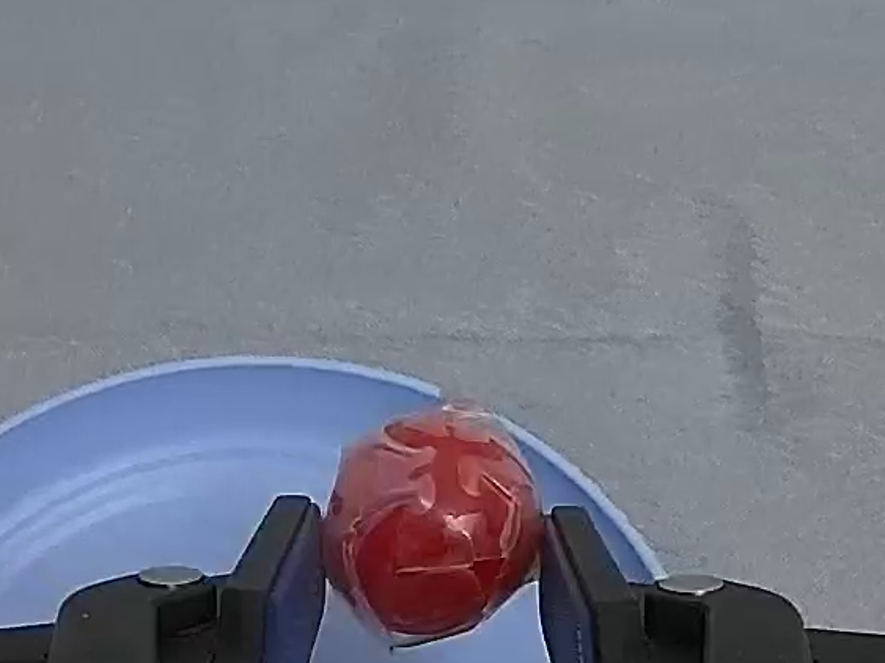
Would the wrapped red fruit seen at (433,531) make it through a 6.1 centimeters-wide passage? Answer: yes
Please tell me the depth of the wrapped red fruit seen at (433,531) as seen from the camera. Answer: 130 millimeters
